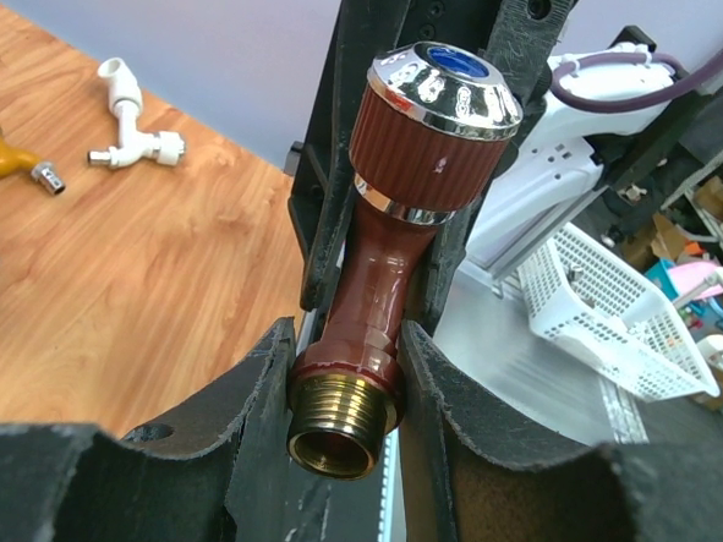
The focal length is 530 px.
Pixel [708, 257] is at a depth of 433 centimeters.
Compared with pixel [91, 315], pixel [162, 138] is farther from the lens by 15 centimeters.
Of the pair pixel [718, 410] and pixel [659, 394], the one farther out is pixel [718, 410].
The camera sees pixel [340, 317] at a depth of 13 centimeters.
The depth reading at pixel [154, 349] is 46 centimeters.
